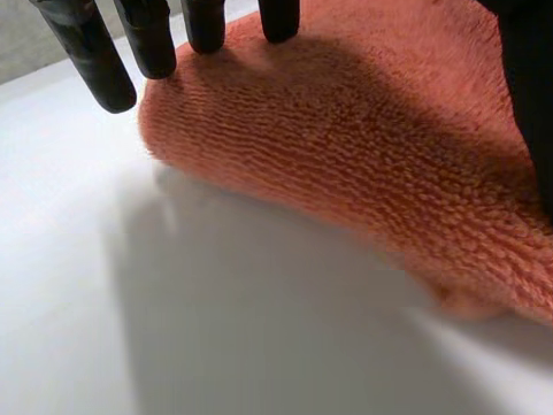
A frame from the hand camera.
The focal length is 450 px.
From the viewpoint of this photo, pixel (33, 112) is 50.4 cm away.
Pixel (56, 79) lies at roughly 55.3 cm from the camera.
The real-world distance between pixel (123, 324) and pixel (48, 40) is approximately 47.2 cm.
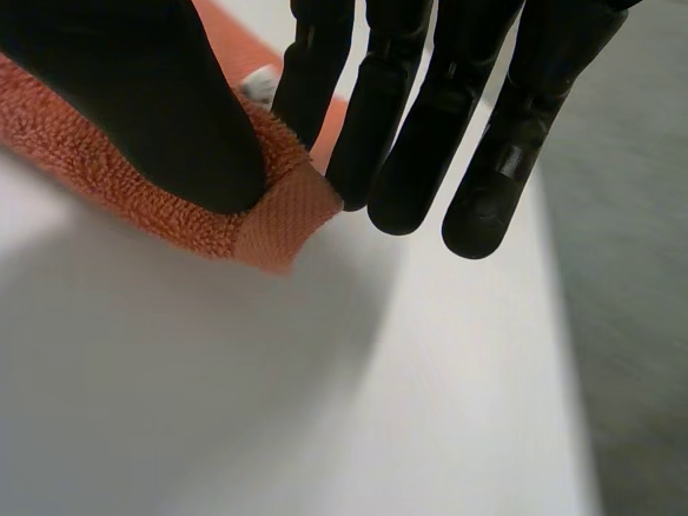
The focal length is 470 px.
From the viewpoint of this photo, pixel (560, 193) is 64.8 cm away.
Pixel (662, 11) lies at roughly 51.1 cm from the camera.
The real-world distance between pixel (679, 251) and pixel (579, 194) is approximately 15.6 cm.
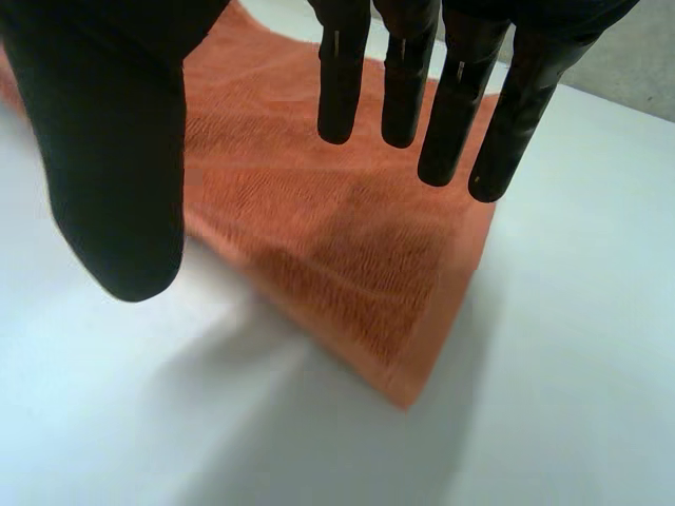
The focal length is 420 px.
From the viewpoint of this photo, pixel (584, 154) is 48.1 cm away.
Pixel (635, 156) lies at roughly 48.6 cm from the camera.
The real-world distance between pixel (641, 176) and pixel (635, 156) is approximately 4.5 cm.
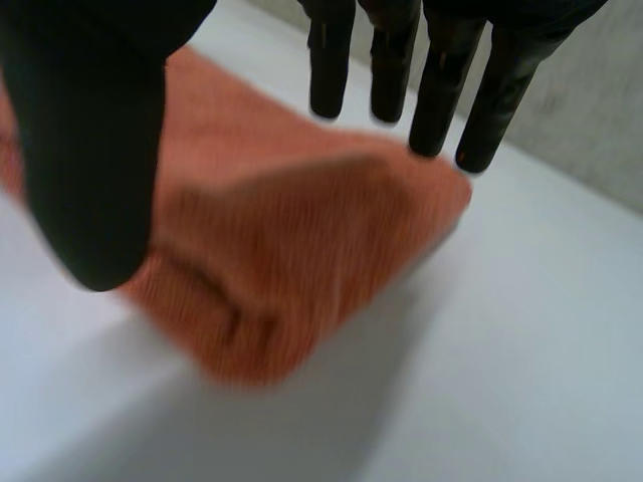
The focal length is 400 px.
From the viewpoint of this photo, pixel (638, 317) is 37.3 cm away.
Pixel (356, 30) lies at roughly 68.6 cm from the camera.
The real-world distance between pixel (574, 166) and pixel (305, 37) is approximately 49.4 cm.
